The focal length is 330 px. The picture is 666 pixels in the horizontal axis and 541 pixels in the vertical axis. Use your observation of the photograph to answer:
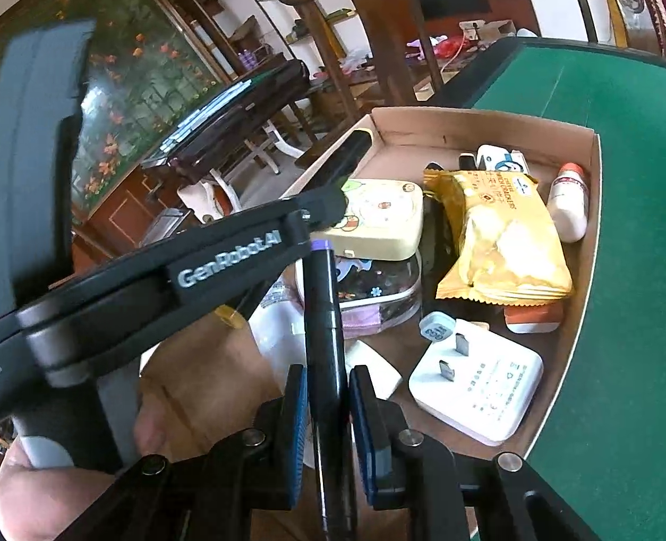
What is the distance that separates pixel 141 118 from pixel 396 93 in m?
2.432

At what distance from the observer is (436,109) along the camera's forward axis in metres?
0.226

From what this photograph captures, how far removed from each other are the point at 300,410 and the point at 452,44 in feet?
7.369

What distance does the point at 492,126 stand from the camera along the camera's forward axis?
0.202 m

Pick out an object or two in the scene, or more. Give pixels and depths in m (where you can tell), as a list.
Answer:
- cream lidded tin (380, 220)
- white plug adapter (481, 396): 0.105 m

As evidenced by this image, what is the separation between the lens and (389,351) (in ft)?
0.511

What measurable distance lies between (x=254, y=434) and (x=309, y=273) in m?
0.062

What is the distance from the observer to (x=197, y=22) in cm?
218.4

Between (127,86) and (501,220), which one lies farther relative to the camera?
(127,86)

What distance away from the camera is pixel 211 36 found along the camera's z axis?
231.9cm

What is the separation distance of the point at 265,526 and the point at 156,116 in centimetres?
297.6

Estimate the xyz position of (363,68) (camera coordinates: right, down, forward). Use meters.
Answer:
(0.209, -1.329, 1.859)

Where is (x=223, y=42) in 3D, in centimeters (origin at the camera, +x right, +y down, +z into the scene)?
(-97.4, -213.0, 237.0)

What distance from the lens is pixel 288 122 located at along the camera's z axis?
2189mm

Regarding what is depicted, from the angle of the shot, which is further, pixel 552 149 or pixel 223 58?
pixel 223 58

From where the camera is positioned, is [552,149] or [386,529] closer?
[386,529]

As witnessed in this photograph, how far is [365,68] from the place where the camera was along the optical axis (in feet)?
6.081

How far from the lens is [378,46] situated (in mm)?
635
